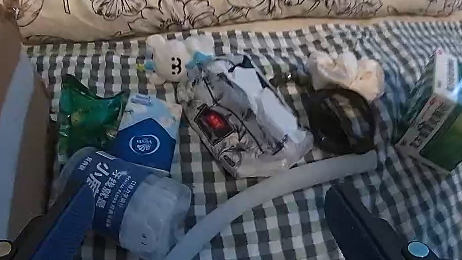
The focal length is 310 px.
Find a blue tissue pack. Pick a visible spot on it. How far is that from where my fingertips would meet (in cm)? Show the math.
Where the fingertips would meet: pixel (207, 182), depth ≈ 13.1 cm
Blue tissue pack: pixel (146, 139), depth ≈ 25.0 cm
Ahead = object depth - fingertip depth = 25.0 - 13.1 = 11.9 cm
Right of the fingertips ≈ -5.1 cm
Down from the fingertips ≈ -0.4 cm
Straight-line distance = √(ahead² + right² + down²) = √(11.9² + (-5.1)² + (-0.4)²) = 13.0 cm
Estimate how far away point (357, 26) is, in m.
0.38
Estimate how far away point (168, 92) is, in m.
0.31
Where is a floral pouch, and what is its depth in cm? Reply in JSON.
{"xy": [244, 124], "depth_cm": 25.2}
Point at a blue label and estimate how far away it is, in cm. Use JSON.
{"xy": [131, 199], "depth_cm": 18.4}
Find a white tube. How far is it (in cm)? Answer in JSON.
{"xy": [259, 199], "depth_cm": 23.3}
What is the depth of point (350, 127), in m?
0.24
